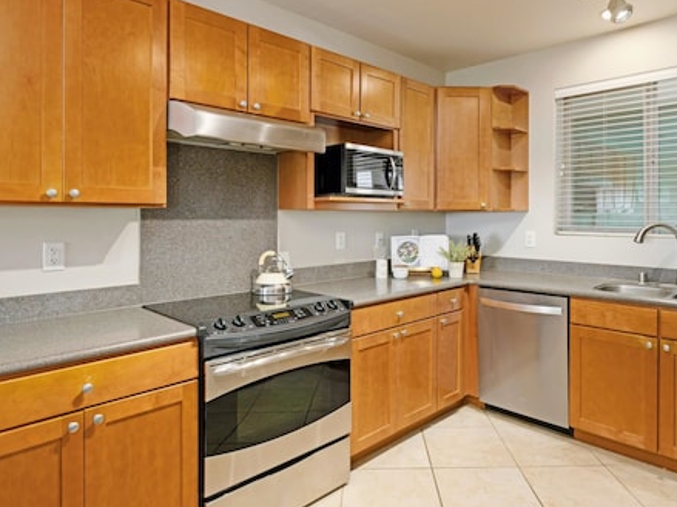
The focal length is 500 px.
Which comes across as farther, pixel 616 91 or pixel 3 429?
pixel 616 91

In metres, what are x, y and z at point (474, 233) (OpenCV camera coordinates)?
(1.09, -0.16, 3.90)

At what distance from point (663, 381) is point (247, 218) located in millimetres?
2353

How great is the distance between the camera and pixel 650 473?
2480 millimetres

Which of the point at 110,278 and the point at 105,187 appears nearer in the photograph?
the point at 105,187

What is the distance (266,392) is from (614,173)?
262cm

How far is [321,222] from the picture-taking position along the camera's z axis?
126 inches

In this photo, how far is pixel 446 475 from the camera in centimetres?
255

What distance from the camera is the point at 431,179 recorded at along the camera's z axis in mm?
3412

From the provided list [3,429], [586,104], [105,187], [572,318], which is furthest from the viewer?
[586,104]

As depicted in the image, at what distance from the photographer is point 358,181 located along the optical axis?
2.78 meters

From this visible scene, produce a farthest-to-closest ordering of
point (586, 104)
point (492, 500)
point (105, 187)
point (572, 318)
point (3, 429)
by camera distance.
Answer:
point (586, 104) > point (572, 318) > point (492, 500) > point (105, 187) > point (3, 429)

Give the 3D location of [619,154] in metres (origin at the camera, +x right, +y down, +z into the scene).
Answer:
(1.86, -0.65, 3.14)

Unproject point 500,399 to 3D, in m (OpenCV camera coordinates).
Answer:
(1.04, 0.94, 3.12)

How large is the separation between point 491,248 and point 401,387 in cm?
153

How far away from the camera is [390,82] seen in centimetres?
308

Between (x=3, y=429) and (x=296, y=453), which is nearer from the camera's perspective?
(x=3, y=429)

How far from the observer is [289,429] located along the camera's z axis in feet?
7.27

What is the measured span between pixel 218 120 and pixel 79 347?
1025 millimetres

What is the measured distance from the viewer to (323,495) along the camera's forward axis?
7.85ft

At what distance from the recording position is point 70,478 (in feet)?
5.46

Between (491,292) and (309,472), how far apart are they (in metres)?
1.56

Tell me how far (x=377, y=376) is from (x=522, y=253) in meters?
1.65
